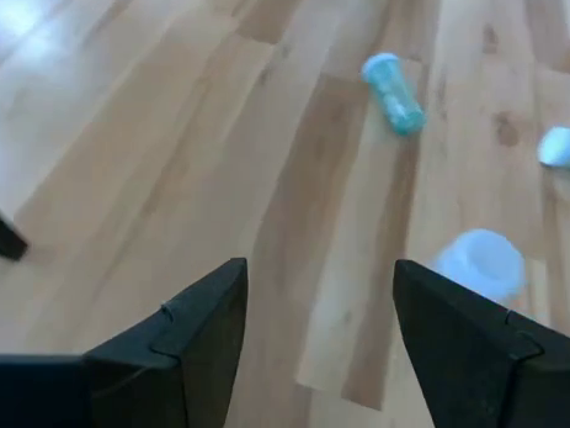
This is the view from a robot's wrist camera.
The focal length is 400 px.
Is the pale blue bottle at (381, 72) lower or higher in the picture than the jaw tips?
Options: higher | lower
higher
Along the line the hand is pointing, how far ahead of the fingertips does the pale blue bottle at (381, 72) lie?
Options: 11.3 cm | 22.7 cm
22.7 cm
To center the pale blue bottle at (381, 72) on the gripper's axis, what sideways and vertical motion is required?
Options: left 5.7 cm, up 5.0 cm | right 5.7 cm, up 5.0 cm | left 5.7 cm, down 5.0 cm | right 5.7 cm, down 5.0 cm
right 5.7 cm, up 5.0 cm
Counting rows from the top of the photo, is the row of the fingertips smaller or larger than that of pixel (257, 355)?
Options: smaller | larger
smaller
